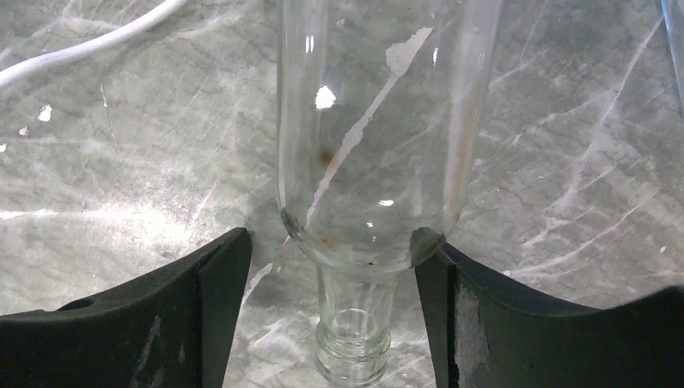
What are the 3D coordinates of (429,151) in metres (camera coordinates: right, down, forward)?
(0.035, -0.017, 0.149)

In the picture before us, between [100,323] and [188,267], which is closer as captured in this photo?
[100,323]

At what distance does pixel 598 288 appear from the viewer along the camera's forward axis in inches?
6.72

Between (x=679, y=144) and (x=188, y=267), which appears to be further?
(x=679, y=144)

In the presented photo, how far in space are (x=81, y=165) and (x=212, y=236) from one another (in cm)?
5.6

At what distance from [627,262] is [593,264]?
0.017 meters

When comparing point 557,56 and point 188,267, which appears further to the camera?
point 557,56

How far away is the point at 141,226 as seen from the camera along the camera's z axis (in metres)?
0.150

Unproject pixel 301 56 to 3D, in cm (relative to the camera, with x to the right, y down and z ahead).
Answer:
(-1.5, -5.1, 13.9)

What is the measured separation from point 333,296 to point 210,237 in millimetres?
57

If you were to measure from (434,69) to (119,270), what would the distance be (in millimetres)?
150

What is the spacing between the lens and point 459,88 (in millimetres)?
144

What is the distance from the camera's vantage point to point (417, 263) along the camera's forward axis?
15.6 cm

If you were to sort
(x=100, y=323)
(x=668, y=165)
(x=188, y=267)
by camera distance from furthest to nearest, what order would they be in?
1. (x=668, y=165)
2. (x=188, y=267)
3. (x=100, y=323)

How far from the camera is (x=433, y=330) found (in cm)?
11.7

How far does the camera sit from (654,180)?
0.160 meters

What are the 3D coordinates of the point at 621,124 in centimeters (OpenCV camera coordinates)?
(11.7, -2.9, 15.3)

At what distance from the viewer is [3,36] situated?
13.1 cm

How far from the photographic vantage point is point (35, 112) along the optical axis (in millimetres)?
138

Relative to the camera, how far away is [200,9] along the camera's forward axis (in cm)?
13.4

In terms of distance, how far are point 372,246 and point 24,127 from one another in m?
0.140

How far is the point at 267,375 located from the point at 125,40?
14.9 centimetres

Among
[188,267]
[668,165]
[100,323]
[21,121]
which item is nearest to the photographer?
[100,323]
